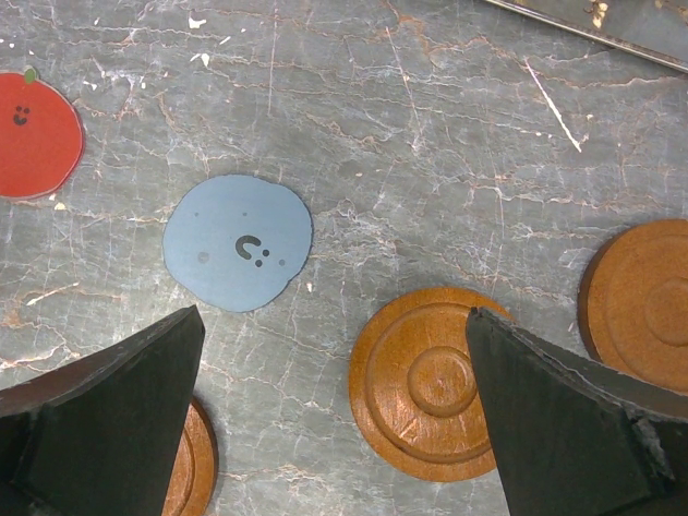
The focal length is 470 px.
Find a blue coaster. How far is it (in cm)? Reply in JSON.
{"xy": [239, 226], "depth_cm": 28.5}
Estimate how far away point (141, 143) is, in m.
0.292
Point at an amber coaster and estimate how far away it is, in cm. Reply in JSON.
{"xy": [194, 475], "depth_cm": 26.5}
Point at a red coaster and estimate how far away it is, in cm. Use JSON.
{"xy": [14, 128], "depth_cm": 29.3}
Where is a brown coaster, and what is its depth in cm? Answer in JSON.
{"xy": [675, 300], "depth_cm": 27.4}
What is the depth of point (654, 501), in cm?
6.3
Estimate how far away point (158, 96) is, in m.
0.295
